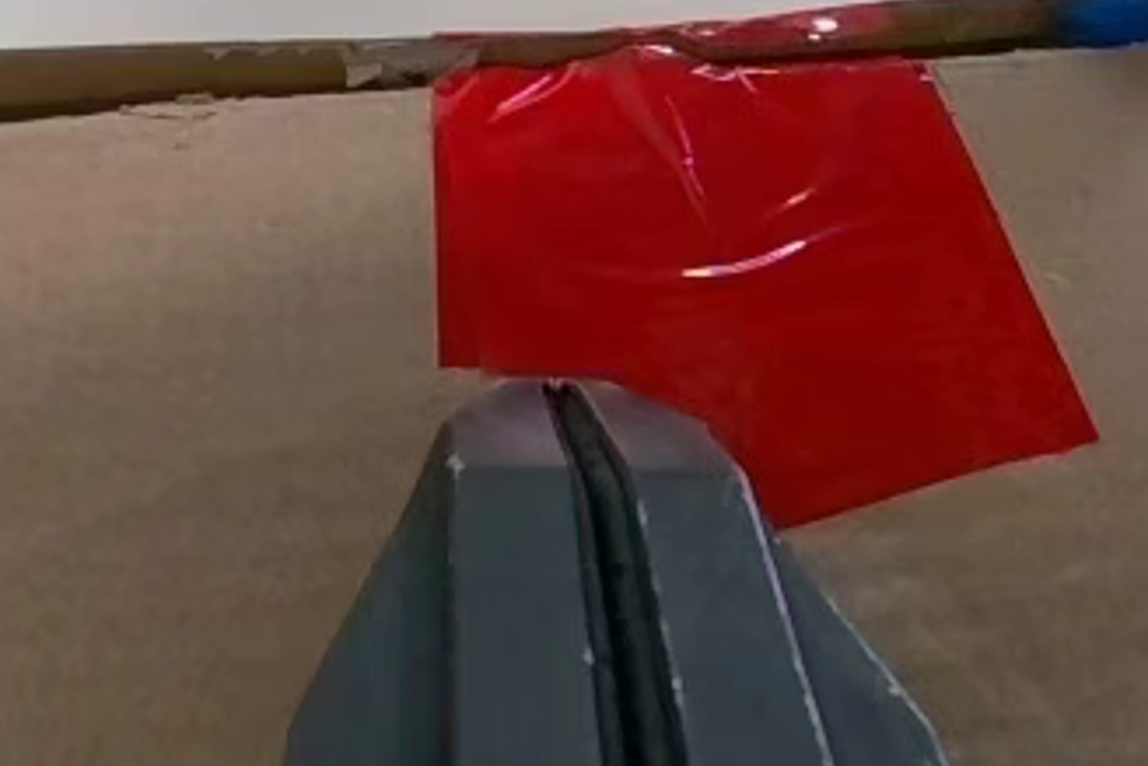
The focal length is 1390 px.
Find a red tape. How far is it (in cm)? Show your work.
Pixel: (733, 257)
Endpoints: (439, 288), (1030, 288)
Size in pixels = 1030 - 439 = 591 px
True size ≈ 5.1 cm
Depth = focal length * true size / size in pixels = 1390 * 5.1 / 591 = 12.0 cm
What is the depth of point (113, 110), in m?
0.133
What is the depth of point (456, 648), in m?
0.064
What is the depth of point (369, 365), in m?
0.111
